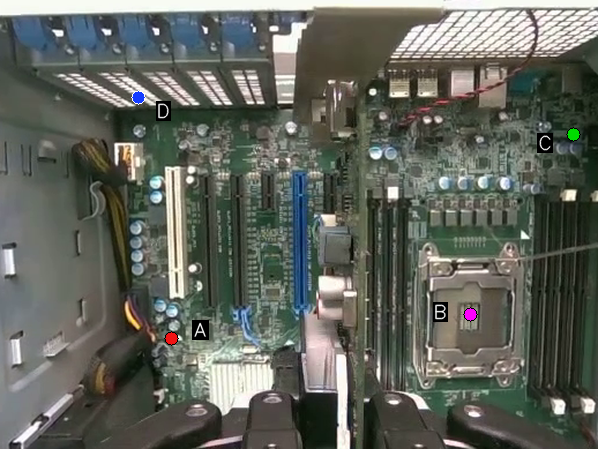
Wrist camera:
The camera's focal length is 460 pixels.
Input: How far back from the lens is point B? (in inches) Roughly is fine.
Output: 12 inches
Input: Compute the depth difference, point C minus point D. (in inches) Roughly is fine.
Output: 2 inches
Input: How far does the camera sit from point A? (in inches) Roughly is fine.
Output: 12 inches
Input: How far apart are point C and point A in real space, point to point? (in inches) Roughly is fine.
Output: 12 inches
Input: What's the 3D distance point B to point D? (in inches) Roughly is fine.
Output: 10 inches
